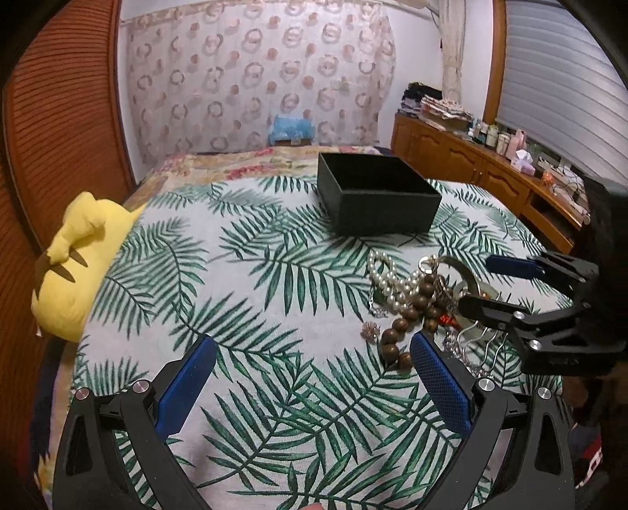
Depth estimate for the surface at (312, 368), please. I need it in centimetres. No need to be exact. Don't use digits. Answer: Sixteen centimetres
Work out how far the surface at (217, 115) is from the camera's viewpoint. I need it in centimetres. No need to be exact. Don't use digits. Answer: One hundred sixty-one centimetres
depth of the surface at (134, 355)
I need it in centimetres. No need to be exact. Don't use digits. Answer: Fifteen centimetres
